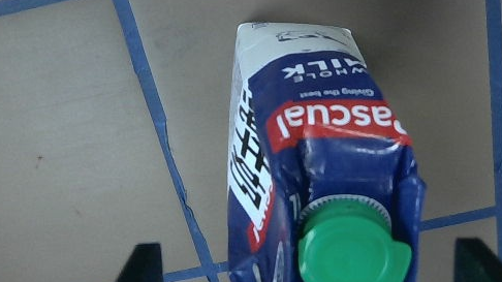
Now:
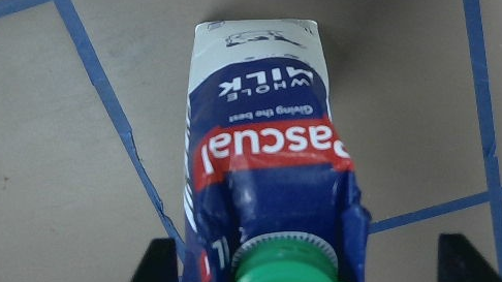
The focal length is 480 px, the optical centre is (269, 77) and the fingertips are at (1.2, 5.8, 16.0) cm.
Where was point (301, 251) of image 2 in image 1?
[364, 211]
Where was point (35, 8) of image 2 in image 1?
out of view
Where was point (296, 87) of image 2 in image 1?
[357, 74]
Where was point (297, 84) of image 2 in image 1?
[357, 71]
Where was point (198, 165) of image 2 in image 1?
[274, 131]
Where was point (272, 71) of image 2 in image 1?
[331, 61]
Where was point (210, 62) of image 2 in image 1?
[265, 53]
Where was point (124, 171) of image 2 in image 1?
[154, 159]
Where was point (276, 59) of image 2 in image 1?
[331, 52]
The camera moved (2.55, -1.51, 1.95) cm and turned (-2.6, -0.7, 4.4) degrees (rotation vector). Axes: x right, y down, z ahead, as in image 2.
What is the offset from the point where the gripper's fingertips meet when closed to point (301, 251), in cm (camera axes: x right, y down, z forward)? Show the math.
In image 1: (364, 211)
Lens distortion: small
Corrected for the turn = (364, 211) rotated by (2.6, 0.7, -4.4) degrees = (378, 180)
Disparity in x = 378 − 301 = 77 px
Pixels from centre = 378 − 269 = 109 px
Depth = (focal length × move right − pixels from centre × move ahead) ÷ disparity = (480 × 2.55 − 109 × 1.95) ÷ 77 = (1224 − 212.55) ÷ 77 = 1011.45 ÷ 77 = 13.1 cm
Right of the camera = (x − centre x) × depth ÷ focal length = (301 − 269) × 13.1 ÷ 480 = 0.9 cm
Down from the camera = (y − centre y) × depth ÷ focal length = (251 − 77) × 13.1 ÷ 480 = 4.7 cm
From the fingertips = (right, down, depth) − fingertips = (0.9, 4.7, 13.1) − (1.2, 5.8, 16.0) = (-0.3, -1.1, -2.9) cm
Between the fingers? maybe
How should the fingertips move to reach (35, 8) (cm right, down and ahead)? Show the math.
In image 1: out of view, so can't triangulate
Estimated depth ≈ 28.4 cm
Right of the camera = (x − centre x) × depth ÷ focal length = (35 − 269) × 28.4 ÷ 480 = -13.8 cm
Down from the camera = (y − centre y) × depth ÷ focal length = (8 − 77) × 28.4 ÷ 480 = -4.1 cm
From the fingertips = (right, down, depth) − fingertips = (-13.8, -4.1, 28.4) − (1.2, 5.8, 16.0) = (-15.0, -9.9, 12.4) cm
Between the fingers? no
